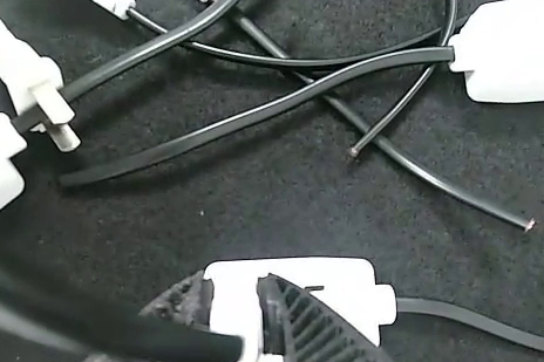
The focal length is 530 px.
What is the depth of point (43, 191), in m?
0.16
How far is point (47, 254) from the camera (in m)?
0.16
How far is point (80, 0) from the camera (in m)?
0.17
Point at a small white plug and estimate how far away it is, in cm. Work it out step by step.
Position in the image: (32, 77)
Endpoints: (8, 87), (54, 62)
Size in pixels = √((54 − 8)² + (87 − 62)²) = 52 px
Actual size ≈ 1.5 cm
Depth = focal length × actual size ÷ size in pixels = 530 × 1.5 ÷ 52 = 15.3 cm
